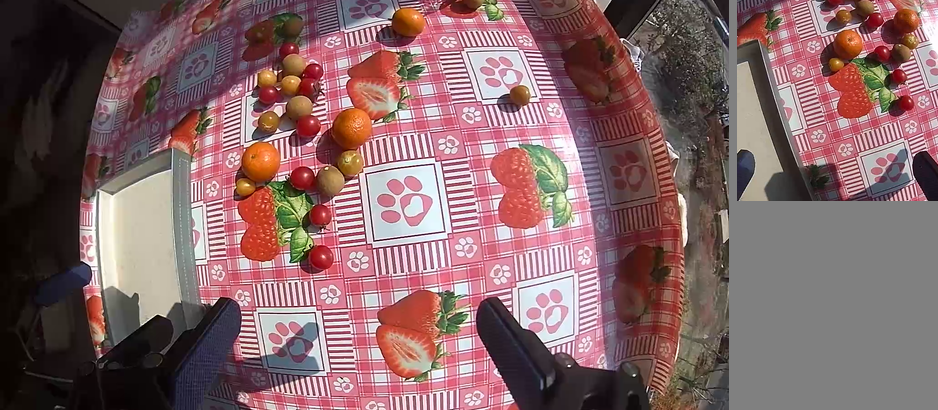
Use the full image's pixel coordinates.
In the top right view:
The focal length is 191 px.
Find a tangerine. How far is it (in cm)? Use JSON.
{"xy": [848, 43], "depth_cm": 23.6}
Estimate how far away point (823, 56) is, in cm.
26.9
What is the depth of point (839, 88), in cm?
26.4
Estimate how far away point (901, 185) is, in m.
0.247
